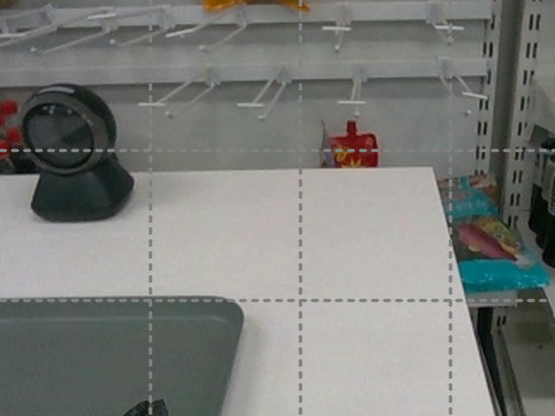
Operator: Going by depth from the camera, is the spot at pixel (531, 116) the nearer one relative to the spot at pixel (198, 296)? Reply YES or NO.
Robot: NO.
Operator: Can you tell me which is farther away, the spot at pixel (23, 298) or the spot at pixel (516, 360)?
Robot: The spot at pixel (516, 360).
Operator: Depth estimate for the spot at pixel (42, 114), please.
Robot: 72.2 cm.
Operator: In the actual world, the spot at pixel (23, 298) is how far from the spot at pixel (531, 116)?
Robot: 93.1 cm.
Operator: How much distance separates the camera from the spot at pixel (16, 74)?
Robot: 127.5 cm.
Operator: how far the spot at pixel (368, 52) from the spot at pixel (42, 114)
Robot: 63.7 cm.
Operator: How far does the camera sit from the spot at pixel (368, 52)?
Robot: 119.5 cm.
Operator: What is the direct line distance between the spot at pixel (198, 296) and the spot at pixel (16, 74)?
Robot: 83.3 cm.
